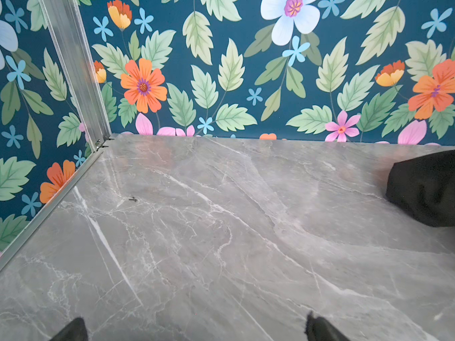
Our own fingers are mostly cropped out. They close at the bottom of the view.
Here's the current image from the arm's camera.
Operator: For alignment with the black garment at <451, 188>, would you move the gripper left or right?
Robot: My answer: right.
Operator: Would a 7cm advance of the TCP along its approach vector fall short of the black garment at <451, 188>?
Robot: Yes.
